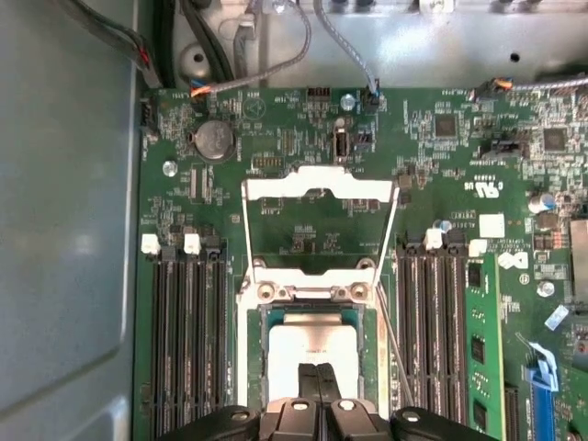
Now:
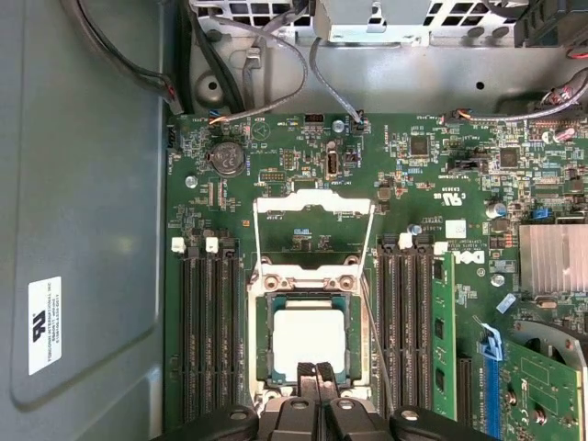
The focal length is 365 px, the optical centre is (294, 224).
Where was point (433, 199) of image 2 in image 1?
[463, 190]
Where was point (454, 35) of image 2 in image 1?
[482, 1]
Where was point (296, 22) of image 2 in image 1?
out of view
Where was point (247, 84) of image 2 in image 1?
[239, 56]
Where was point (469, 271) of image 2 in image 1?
[510, 278]
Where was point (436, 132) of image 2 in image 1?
[466, 110]
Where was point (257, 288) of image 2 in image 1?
[249, 298]
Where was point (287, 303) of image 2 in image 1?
[285, 317]
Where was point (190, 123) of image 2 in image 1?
[170, 99]
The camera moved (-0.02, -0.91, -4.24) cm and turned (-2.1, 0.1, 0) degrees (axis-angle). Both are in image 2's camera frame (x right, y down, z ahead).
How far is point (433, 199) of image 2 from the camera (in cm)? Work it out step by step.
In image 1: (463, 190)
Lens distortion: small
With the camera's turn undone = (463, 190) rotated by (2.1, -0.1, 0) degrees = (463, 176)
Parallax in x = 463 − 433 = 30 px
Pixels from centre = 463 − 294 = 169 px
Depth = (focal length × move right − pixels from centre × move ahead) ÷ parallax = (365 × (-0.02) − 169 × (-4.24)) ÷ 30 = (-7.3 − (-716.56)) ÷ 30 = 709.26 ÷ 30 = 23.6 cm
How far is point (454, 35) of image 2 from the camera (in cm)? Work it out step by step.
In image 1: (482, 1)
Lens distortion: small
With the camera's turn undone = (482, 1) rotated by (2.1, -0.1, 0) degrees = (486, -18)
Parallax in y = -18 − 35 = -53 px
Pixels from centre = -18 − 224 = -242 px
Depth = (focal length × move down − pixels from centre × move ahead) ÷ parallax = (365 × (-0.91) − (-242) × (-4.24)) ÷ (-53) = (-332.15 − 1026.08) ÷ (-53) = -1358.23 ÷ (-53) = 25.6 cm
